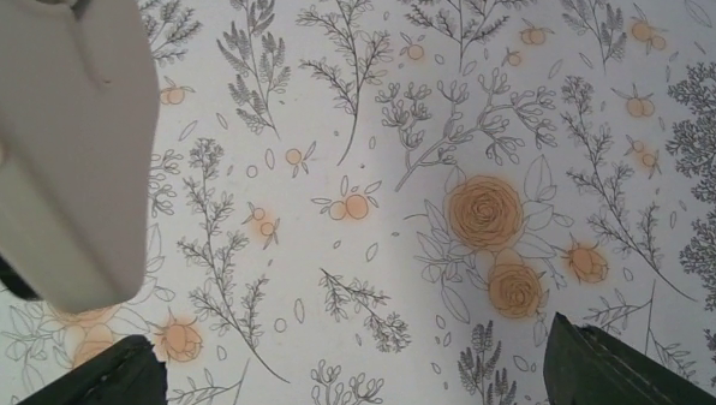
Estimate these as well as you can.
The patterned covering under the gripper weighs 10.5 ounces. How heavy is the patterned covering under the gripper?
10.5 ounces

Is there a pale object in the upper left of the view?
Yes, there is.

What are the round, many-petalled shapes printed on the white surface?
Roses or similar flowers

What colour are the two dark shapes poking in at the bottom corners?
They are black.

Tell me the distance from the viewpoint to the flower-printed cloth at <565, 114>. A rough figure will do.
0.28 metres

